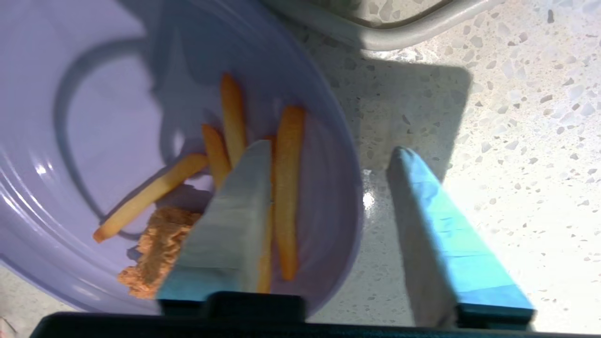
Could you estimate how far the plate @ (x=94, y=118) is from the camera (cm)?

13.8 cm

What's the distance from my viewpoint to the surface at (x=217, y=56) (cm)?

11.8 cm

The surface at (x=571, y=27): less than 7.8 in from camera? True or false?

True

